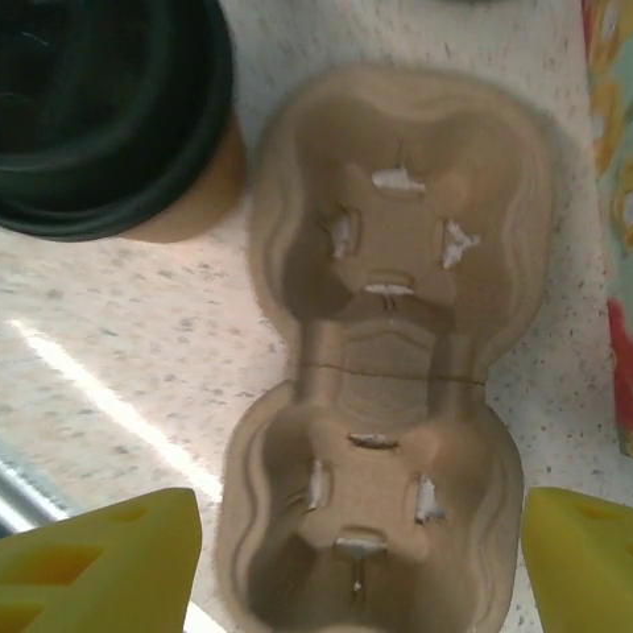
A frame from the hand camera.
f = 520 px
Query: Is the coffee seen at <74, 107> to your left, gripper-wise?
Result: yes
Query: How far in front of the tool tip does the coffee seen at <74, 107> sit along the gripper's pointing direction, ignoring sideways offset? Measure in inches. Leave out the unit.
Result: 2.5
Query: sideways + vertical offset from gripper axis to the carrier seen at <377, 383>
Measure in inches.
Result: right by 0.3; down by 1.0
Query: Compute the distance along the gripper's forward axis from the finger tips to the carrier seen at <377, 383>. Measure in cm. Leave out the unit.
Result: 8.2
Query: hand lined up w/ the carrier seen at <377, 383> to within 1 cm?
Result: no
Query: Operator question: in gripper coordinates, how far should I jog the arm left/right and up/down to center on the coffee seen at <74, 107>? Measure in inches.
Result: left by 2.7; up by 2.5
